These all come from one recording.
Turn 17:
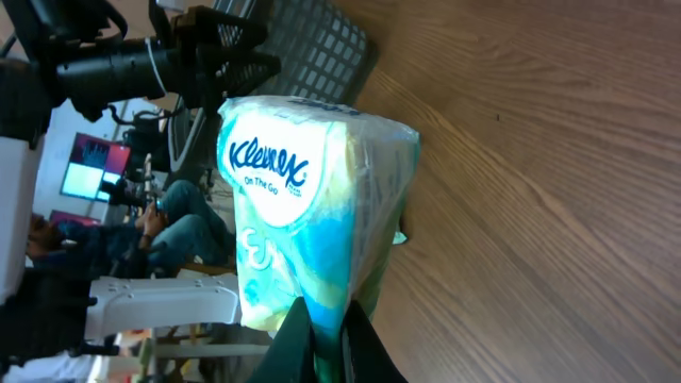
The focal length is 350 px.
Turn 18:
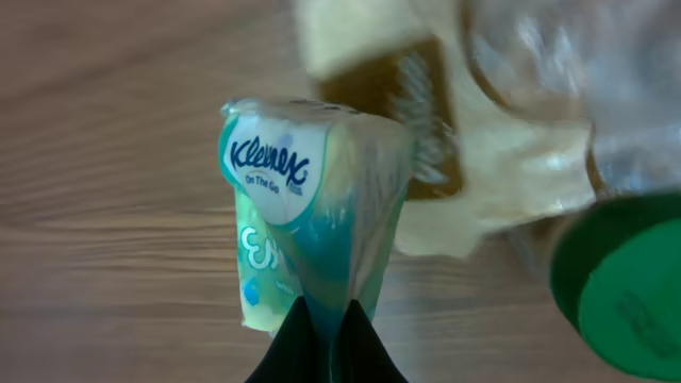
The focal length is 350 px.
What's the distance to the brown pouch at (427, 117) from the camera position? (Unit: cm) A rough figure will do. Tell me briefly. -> About 19 cm from the camera.
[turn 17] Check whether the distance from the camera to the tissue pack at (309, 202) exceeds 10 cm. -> no
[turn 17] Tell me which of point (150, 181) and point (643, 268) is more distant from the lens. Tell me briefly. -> That would be point (150, 181).
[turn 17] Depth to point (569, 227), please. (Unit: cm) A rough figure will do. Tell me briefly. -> Close to 36 cm.
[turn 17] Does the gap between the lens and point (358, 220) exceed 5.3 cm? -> yes
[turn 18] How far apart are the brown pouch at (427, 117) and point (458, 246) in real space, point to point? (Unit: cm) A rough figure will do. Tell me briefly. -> Straight line: 8 cm.
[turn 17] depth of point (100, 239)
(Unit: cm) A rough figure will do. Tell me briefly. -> About 185 cm.
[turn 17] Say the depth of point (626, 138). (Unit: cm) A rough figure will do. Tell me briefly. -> Depth: 34 cm.
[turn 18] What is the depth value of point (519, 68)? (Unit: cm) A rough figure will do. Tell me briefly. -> 17 cm from the camera.
